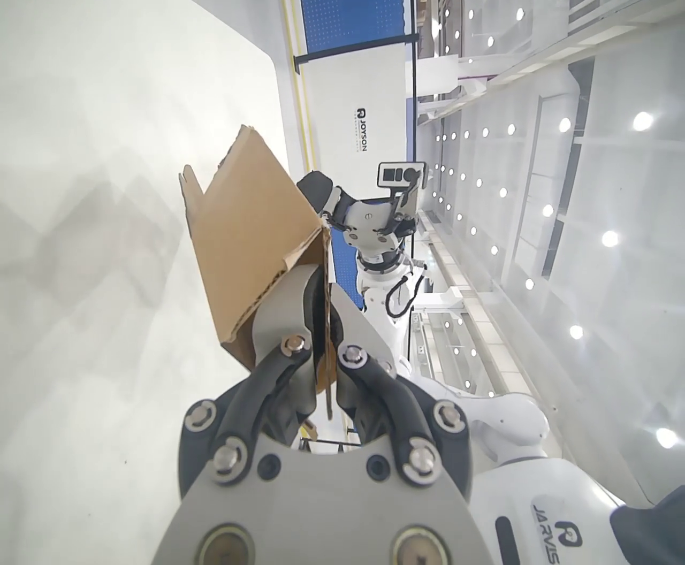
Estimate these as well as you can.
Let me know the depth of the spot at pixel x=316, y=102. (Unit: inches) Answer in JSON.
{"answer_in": 101.8}
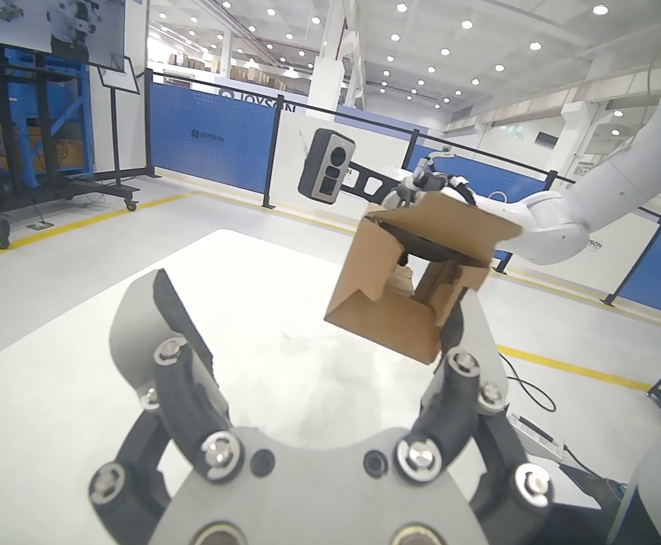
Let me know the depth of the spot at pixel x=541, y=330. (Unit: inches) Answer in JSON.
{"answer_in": 83.1}
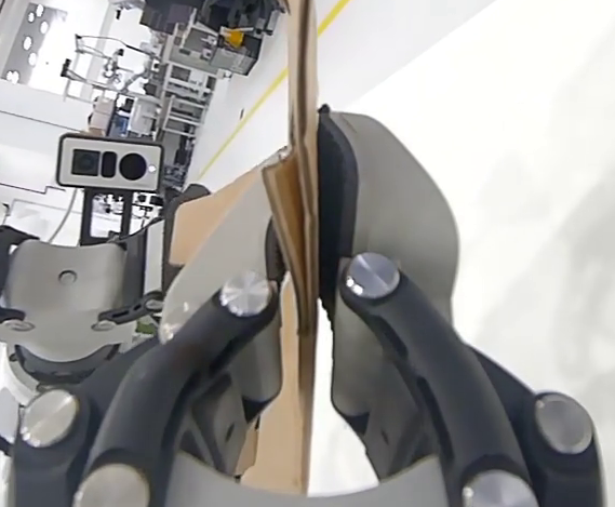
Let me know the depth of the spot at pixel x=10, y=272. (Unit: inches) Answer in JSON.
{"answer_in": 10.2}
